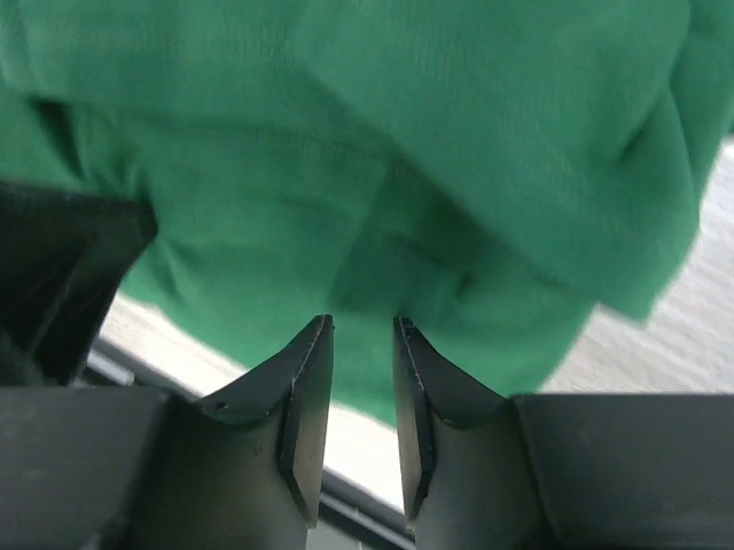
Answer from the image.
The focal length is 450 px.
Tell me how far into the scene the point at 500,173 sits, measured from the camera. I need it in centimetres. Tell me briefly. The point at 500,173 appears at a camera distance of 9.4 centimetres.
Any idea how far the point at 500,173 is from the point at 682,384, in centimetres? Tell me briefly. Measured point to point, the point at 500,173 and the point at 682,384 are 11.7 centimetres apart.
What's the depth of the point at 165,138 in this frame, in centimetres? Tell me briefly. The camera sees the point at 165,138 at a depth of 14.7 centimetres.
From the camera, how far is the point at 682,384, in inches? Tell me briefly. Measured from the camera, the point at 682,384 is 6.1 inches away.
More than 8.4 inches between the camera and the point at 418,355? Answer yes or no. No.
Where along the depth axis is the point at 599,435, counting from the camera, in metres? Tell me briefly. The point at 599,435 sits 0.033 metres from the camera.
